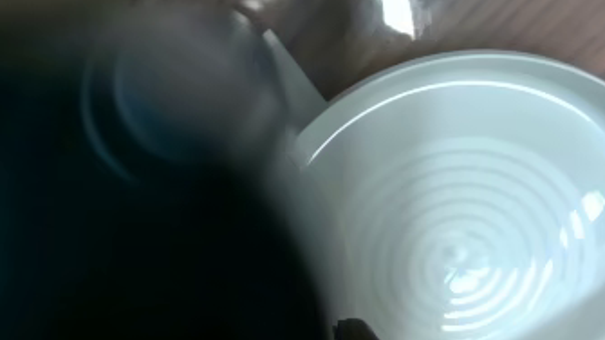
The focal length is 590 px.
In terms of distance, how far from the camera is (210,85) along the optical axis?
25.1cm

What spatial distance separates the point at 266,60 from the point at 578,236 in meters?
0.153

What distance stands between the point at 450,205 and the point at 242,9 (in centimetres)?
12.2

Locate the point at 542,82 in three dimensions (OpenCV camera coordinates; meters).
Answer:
(0.093, -0.034, 0.228)

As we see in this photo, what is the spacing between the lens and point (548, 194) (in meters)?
0.251

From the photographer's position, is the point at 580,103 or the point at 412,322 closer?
the point at 580,103

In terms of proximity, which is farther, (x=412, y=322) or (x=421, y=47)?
(x=412, y=322)

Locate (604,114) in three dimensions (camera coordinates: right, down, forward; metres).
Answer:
(0.118, -0.022, 0.230)

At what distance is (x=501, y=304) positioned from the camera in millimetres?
265

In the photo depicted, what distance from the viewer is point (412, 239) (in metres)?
0.259

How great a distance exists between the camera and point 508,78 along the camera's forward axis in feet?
0.750

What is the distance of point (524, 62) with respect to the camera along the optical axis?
0.219 m

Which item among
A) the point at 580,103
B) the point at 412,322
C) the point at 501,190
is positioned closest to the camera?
the point at 580,103

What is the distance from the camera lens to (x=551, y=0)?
0.797 ft

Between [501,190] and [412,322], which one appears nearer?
[501,190]

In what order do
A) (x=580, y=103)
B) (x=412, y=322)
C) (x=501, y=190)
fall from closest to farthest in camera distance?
(x=580, y=103) < (x=501, y=190) < (x=412, y=322)

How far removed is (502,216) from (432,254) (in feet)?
0.112

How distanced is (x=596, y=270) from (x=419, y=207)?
81 millimetres

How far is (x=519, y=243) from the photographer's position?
257 millimetres

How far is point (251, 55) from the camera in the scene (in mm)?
250

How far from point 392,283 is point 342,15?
119mm

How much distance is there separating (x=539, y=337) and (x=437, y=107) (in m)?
0.115

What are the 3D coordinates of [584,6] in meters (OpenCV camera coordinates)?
(0.118, -0.069, 0.243)
